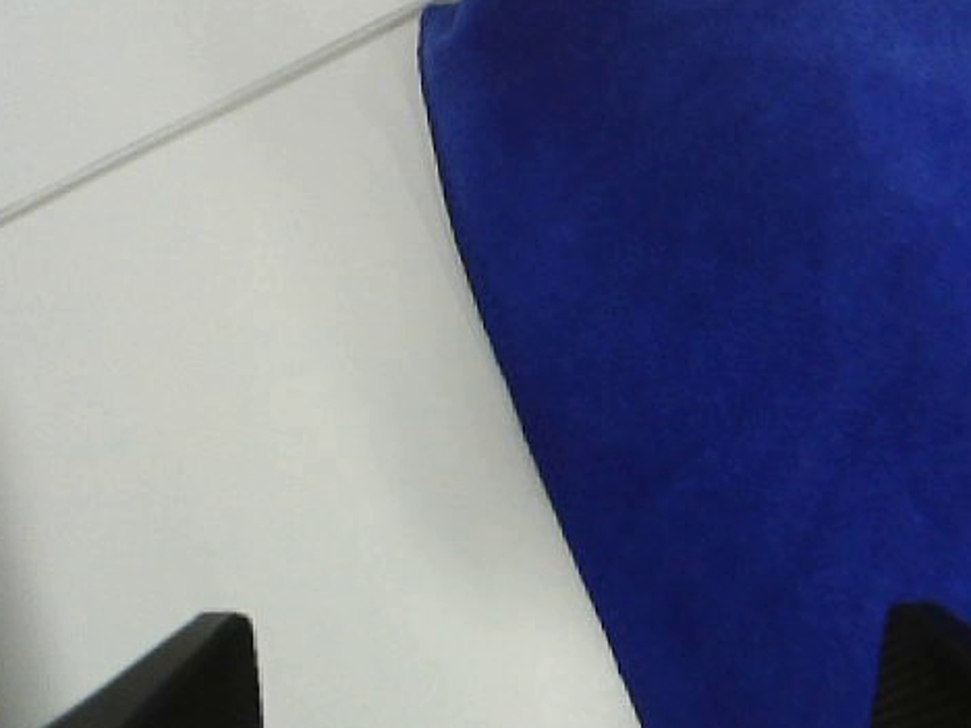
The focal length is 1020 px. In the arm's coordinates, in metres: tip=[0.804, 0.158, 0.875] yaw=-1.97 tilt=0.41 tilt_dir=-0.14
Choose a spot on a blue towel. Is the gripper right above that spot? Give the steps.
Blue towel: at (847, 249)
Going straight down, the gripper lands at: (615, 552)
Error right in the image ≈ 0.059 m
Error up in the image ≈ 0.080 m
Image right, in the arm's axes = (cos(yaw), sin(yaw)) = (cos(-1.97), sin(-1.97)) = (-0.389, -0.921)
Image up, in the arm's axes = (-sin(yaw), cos(yaw)) = (0.921, -0.389)
Move = error right × image right + error up × image up = 0.059 × (-0.389, -0.921) + 0.080 × (0.921, -0.389) = (0.051, -0.085) m
New position = tip + move = (0.804, 0.158) + (0.051, -0.085) = (0.855, 0.073) m
Length of the move = √(0.051² + (-0.085)²) = 0.099 m
Lined up (within 0.02 m)? 0.099 ≥ 0.02, so no
